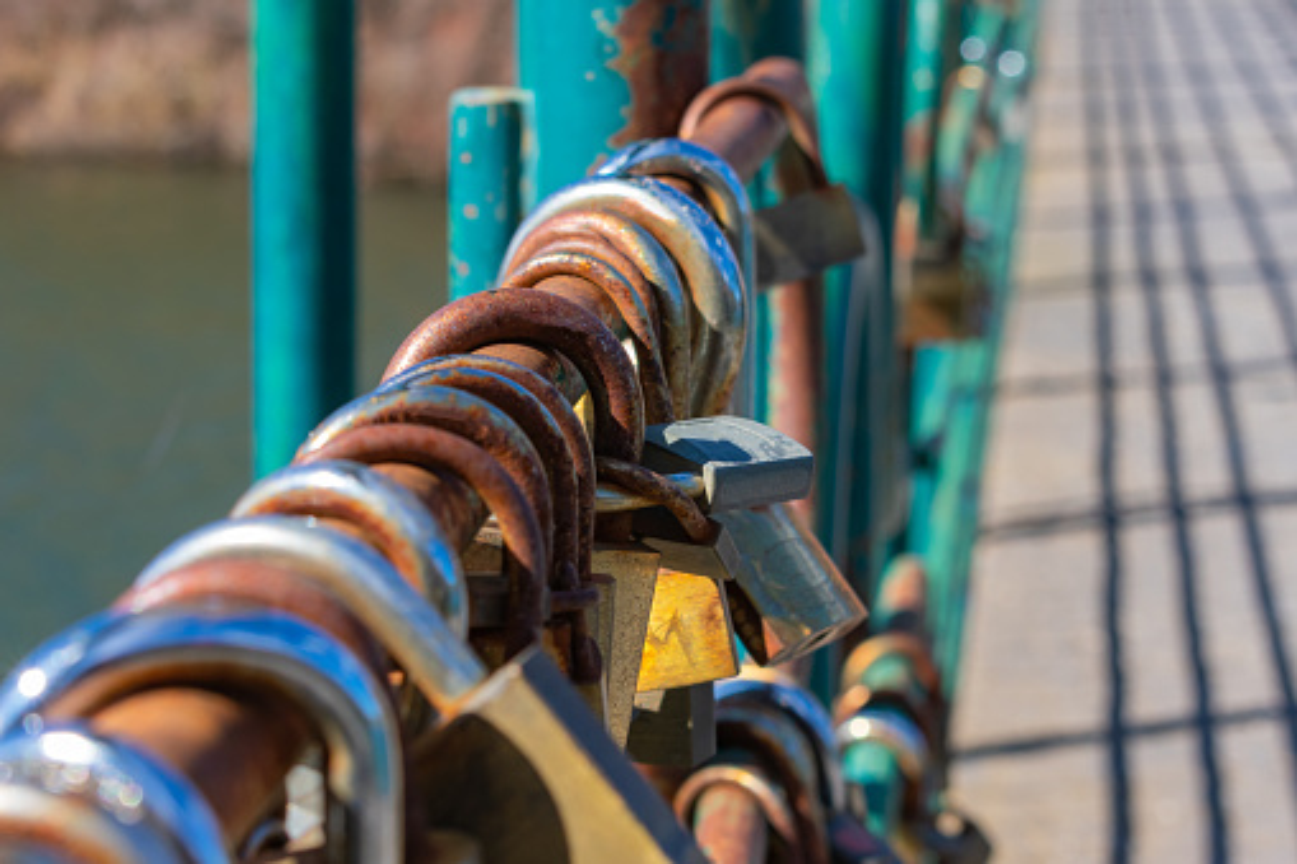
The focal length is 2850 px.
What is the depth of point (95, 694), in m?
0.384
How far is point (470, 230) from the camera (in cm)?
78.7
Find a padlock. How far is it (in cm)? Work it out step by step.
Location: (559, 477)
Edges: (482, 358), (600, 702)
Size in pixels = sqrt((600 - 482)**2 + (702 - 358)**2) = 364 px
True size ~ 6.2 cm
Depth = focal length * true size / size in pixels = 2850 * 6.2 / 364 = 48.5 cm
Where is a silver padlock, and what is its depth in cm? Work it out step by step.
Location: (732, 460)
Edges: (645, 442), (814, 480)
Size in pixels = sqrt((814 - 645)**2 + (480 - 442)**2) = 173 px
True size ~ 3.3 cm
Depth = focal length * true size / size in pixels = 2850 * 3.3 / 173 = 54.4 cm
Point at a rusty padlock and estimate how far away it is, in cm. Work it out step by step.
Location: (605, 401)
Edges: (508, 289), (620, 737)
Size in pixels = sqrt((620 - 508)**2 + (737 - 289)**2) = 462 px
True size ~ 8.4 cm
Depth = focal length * true size / size in pixels = 2850 * 8.4 / 462 = 51.8 cm
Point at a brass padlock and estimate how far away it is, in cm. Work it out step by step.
Location: (681, 584)
Edges: (653, 472), (702, 681)
Size in pixels = sqrt((702 - 653)**2 + (681 - 472)**2) = 215 px
True size ~ 4.4 cm
Depth = focal length * true size / size in pixels = 2850 * 4.4 / 215 = 58.3 cm
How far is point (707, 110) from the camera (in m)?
0.750
